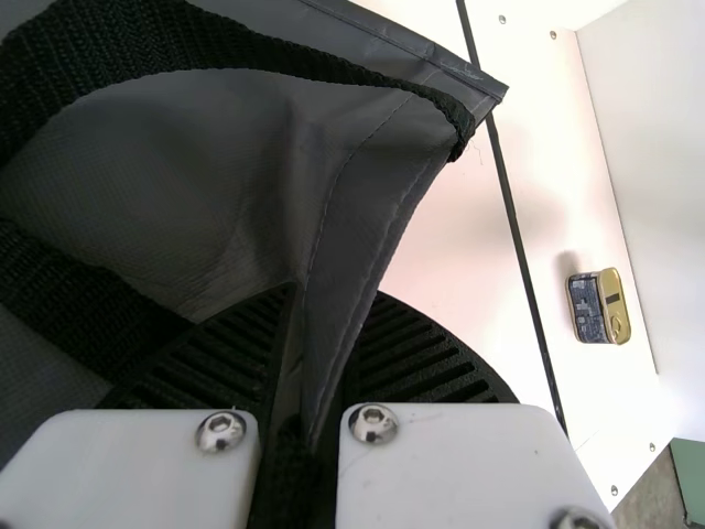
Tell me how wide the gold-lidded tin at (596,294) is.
That'd be about 7.0 cm.
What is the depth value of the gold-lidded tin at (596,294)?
I'd say 55.0 cm.
